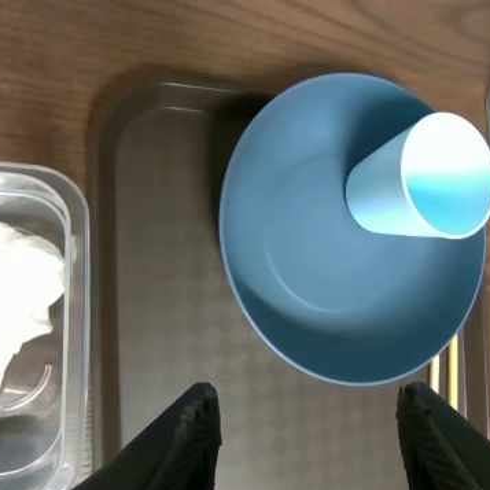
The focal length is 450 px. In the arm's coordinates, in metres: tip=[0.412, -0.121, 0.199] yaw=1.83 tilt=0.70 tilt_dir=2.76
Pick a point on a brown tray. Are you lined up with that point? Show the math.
Brown tray: at (309, 430)
Where the gripper would land if lowered vertically: (159, 326)
Offset right in the picture ≈ 0.104 m
Offset up in the picture ≈ -0.075 m
Picture right, in the arm's axes = (cos(yaw), sin(yaw)) = (cos(1.83), sin(1.83)) = (-0.256, 0.967)
Picture up, in the arm's axes = (-sin(yaw), cos(yaw)) = (-0.967, -0.256)
Move = offset right × picture right + offset up × picture up = 0.104 × (-0.256, 0.967) + (-0.075) × (-0.967, -0.256) = (0.046, 0.120) m
New position = tip + move = (0.412, -0.121) + (0.046, 0.120) = (0.458, -0.001) m
Distance to move = √(0.046² + 0.120²) = 0.129 m
Lined up (within 0.02 m)? 0.129 ≥ 0.02, so no
